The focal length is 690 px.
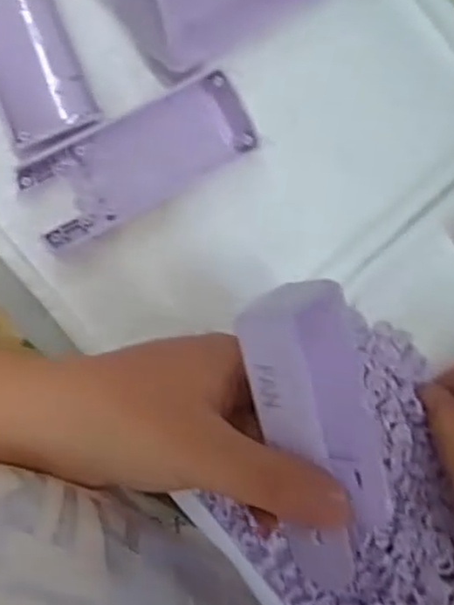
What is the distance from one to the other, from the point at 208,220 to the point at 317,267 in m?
0.060

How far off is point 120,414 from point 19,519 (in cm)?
5.2

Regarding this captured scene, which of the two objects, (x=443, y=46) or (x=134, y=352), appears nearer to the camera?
(x=134, y=352)

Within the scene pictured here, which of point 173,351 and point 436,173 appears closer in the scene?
point 173,351

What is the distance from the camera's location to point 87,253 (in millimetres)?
322

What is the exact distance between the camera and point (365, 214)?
361 millimetres

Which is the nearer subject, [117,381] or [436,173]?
[117,381]

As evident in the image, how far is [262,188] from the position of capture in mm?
345

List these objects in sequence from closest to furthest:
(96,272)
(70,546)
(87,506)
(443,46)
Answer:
1. (70,546)
2. (87,506)
3. (96,272)
4. (443,46)

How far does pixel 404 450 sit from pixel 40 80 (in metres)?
0.247

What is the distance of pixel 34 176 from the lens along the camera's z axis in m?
0.303

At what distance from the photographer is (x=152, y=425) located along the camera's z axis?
259mm

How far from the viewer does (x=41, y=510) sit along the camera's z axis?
0.237 m

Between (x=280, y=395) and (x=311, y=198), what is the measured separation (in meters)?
0.132

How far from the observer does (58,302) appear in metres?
0.320

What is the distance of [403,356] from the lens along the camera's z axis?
0.366 metres

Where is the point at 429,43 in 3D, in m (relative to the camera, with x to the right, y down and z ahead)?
(0.099, -0.130, 0.358)

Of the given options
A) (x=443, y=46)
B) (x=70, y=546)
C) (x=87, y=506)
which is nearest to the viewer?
(x=70, y=546)

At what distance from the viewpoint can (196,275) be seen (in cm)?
33.5

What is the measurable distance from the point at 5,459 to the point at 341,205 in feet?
0.672

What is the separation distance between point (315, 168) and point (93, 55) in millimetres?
124

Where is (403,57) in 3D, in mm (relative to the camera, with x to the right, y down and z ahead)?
(86, -122, 356)

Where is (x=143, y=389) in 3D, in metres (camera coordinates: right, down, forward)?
(-0.032, 0.032, 0.263)
